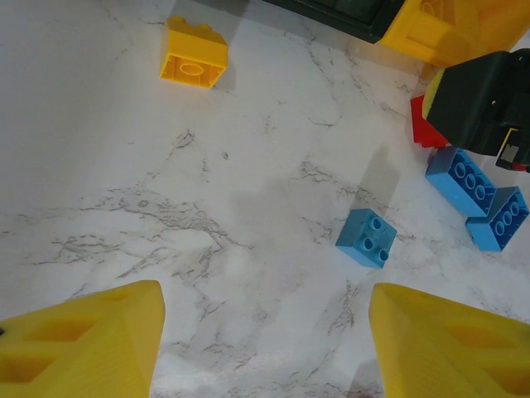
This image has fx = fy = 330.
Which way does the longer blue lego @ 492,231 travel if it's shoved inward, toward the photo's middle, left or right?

Left.

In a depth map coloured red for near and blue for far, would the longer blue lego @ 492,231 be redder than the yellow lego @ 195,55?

No.

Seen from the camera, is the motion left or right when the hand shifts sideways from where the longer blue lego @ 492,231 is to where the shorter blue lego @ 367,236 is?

Left.

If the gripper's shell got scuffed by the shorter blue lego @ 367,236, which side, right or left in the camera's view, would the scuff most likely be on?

Right.

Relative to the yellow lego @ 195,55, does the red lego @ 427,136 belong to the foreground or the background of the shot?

The background.

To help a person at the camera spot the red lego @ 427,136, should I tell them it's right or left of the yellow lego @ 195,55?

Right.

